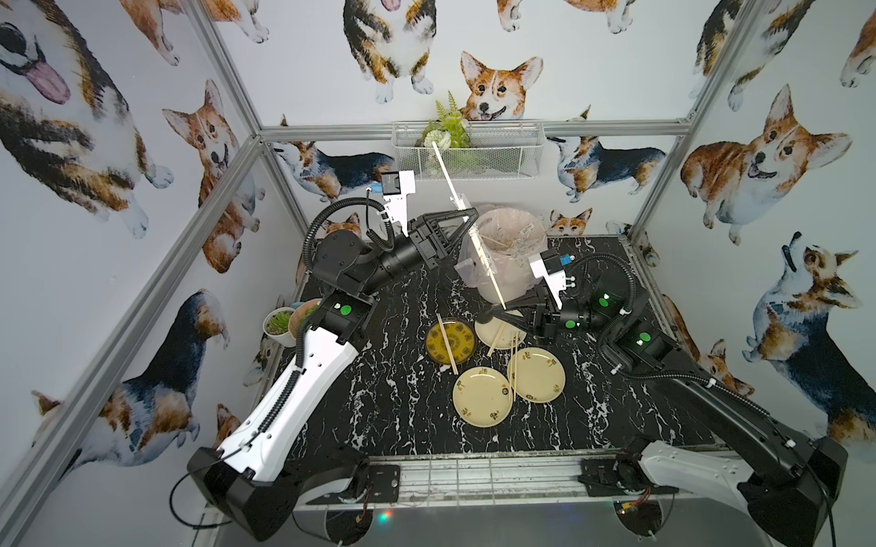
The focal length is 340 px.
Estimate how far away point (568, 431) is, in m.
0.823
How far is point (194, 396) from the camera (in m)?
0.704
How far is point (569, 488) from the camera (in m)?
0.751
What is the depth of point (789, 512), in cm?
40.7
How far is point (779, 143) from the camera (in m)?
0.725
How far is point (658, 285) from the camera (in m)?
1.167
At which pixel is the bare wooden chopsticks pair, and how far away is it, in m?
(452, 360), 0.920 m
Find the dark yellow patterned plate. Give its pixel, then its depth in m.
(462, 339), 0.983 m
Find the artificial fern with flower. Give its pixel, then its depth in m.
(449, 129), 0.844 m
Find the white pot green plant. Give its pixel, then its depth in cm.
(276, 324), 89.1 cm
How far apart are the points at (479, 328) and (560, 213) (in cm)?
52.4
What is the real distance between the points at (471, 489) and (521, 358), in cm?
33.7
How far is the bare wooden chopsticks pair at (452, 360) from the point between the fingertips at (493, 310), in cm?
38.8
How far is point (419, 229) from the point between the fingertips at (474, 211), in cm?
9.7
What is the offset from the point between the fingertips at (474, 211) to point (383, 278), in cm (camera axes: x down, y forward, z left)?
10.0, -1.4, 13.4
